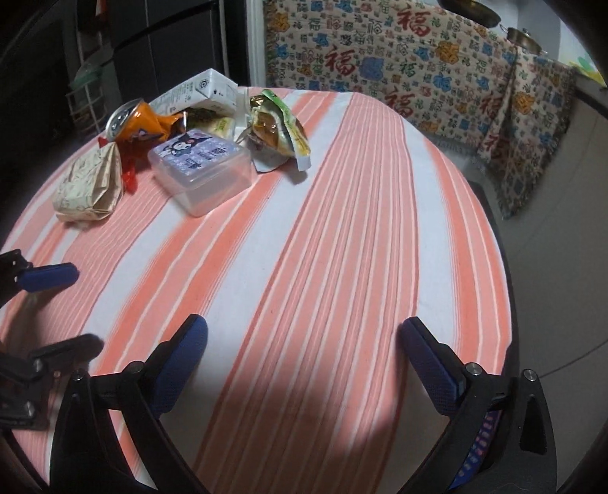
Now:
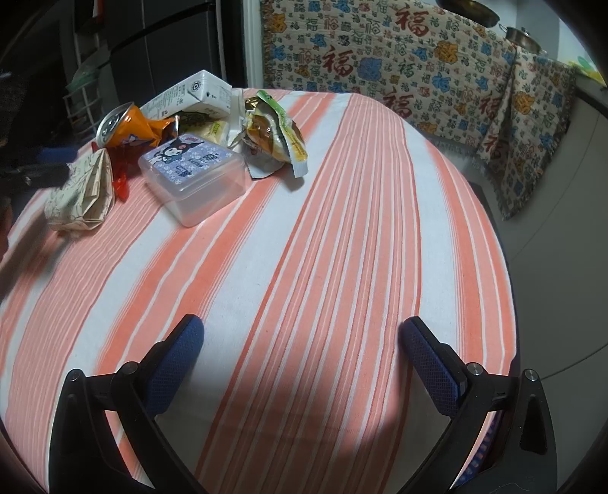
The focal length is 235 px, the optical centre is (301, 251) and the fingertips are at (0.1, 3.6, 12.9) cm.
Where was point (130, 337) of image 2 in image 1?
[139, 319]
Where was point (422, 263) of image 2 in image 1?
[419, 251]
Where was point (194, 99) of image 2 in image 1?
[202, 96]
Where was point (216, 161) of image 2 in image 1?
[224, 154]
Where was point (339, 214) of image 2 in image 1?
[341, 205]
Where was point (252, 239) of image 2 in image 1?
[258, 227]
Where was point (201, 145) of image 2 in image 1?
[210, 140]
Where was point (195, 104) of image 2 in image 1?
[203, 101]
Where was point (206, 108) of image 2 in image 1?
[214, 105]
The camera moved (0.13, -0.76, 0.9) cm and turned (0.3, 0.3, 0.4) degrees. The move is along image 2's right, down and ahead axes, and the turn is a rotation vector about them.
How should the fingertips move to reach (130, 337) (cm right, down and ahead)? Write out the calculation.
In image 1: (139, 319)
Lens distortion: too large to triangulate
Estimated depth ≈ 10.3 cm
Right of the camera ≈ -10.0 cm
Down from the camera ≈ 5.0 cm
From the fingertips = (right, down, depth) - fingertips = (-10.0, 5.0, 10.3) - (0.1, 3.6, 12.9) = (-10.1, 1.4, -2.6) cm
If I closed now, would that point be between the fingertips? no
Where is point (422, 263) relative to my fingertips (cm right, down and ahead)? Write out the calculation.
In image 1: (419, 251)
Lens distortion: too large to triangulate
Estimated depth ≈ 13.6 cm
Right of the camera ≈ 7.7 cm
Down from the camera ≈ 0.8 cm
From the fingertips = (right, down, depth) - fingertips = (7.7, 0.8, 13.6) - (0.1, 3.6, 12.9) = (7.6, -2.8, 0.7) cm
If I closed now, would that point be between the fingertips? no
